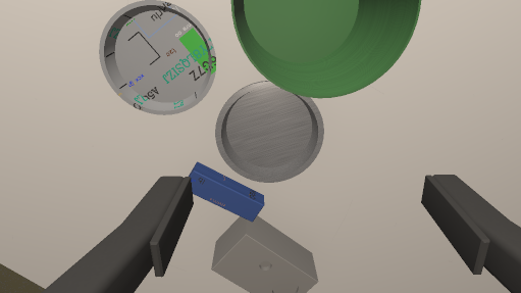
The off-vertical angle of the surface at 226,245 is 1°.
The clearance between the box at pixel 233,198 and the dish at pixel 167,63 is 2 inches.
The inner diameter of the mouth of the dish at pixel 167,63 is 3 inches.
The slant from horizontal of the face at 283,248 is 90°.
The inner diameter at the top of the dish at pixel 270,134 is 3 inches.
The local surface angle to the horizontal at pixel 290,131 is 0°.
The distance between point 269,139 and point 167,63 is 4 inches.
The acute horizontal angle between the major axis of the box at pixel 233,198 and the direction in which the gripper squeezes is 32°.
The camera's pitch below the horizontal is 66°.
